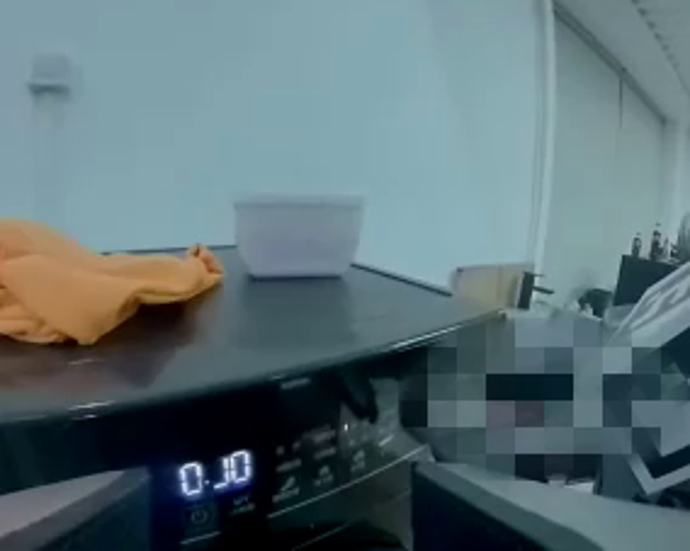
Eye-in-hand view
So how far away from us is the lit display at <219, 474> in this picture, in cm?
17.4 cm

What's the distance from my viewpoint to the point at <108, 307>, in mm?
190 mm

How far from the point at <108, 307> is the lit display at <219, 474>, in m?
0.117 m

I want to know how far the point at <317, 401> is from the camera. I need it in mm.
206 mm

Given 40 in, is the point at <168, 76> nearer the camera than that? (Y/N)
Y

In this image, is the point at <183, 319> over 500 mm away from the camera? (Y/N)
N

